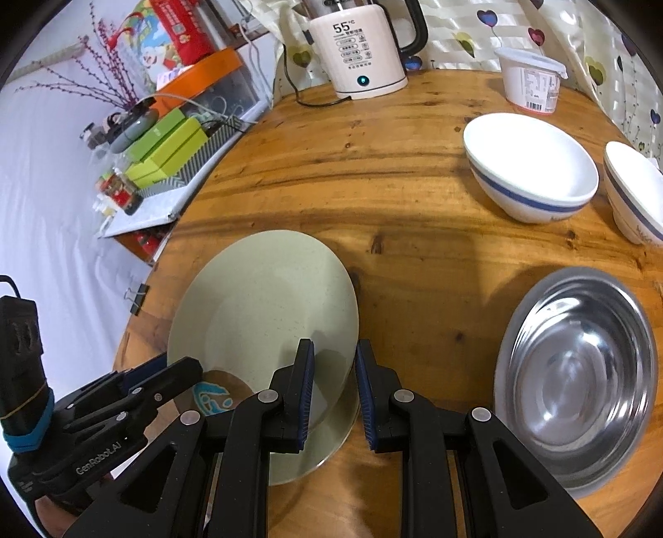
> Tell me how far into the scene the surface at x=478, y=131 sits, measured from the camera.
5.8 in
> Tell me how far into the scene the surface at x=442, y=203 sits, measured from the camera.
7.8 in
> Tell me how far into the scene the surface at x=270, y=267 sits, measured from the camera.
6.6 in
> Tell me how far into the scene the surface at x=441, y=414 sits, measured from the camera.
2.8 in
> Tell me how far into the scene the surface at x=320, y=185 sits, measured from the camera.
10.4 in
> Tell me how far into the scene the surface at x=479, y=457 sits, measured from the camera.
1.8 in
